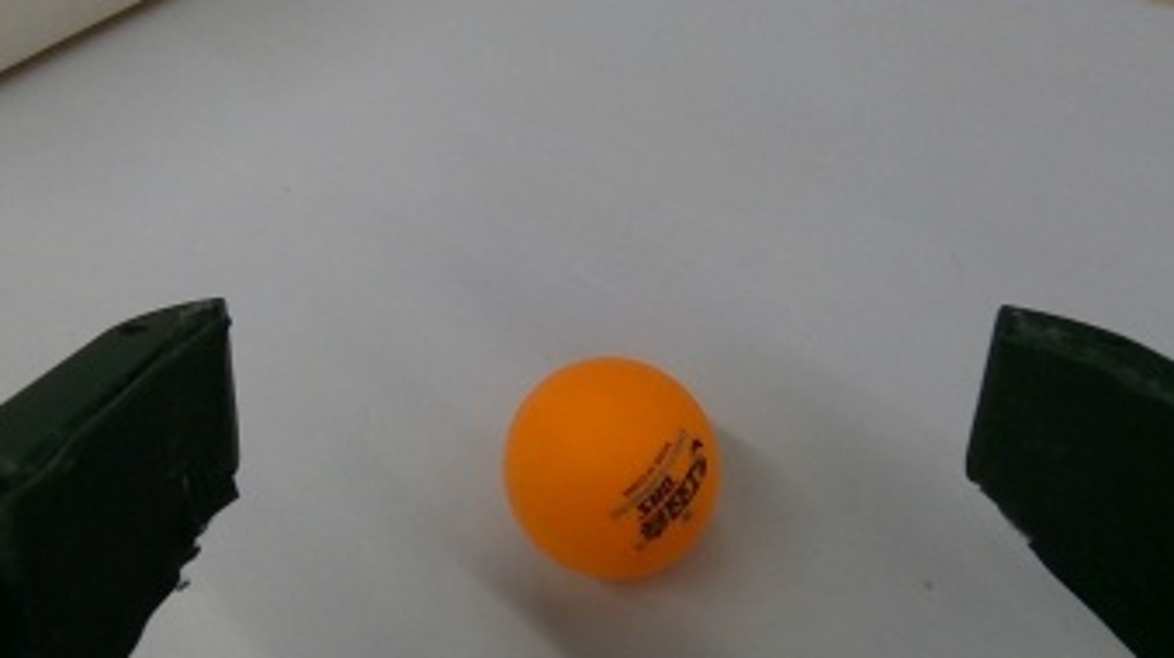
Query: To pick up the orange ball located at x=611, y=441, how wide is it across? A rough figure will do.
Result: approx. 0.04 metres
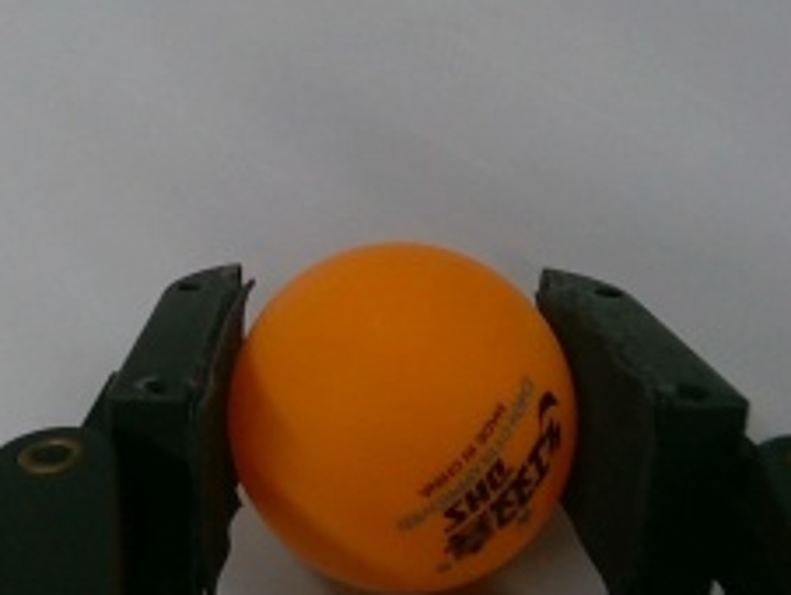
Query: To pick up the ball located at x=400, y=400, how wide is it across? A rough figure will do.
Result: approx. 0.03 metres
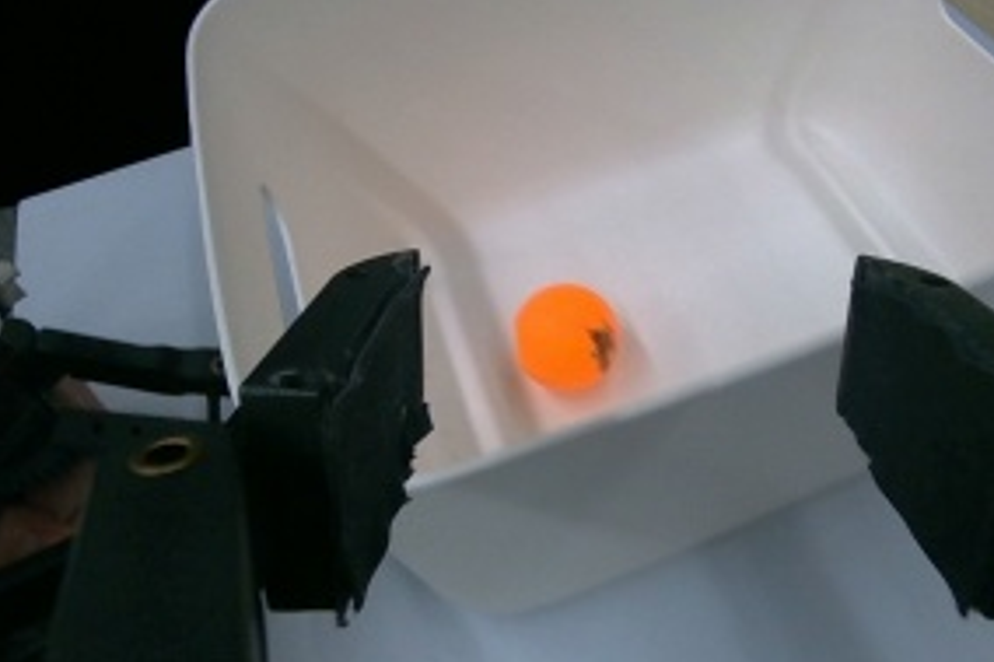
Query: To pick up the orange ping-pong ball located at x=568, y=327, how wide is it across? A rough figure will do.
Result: approx. 0.04 metres
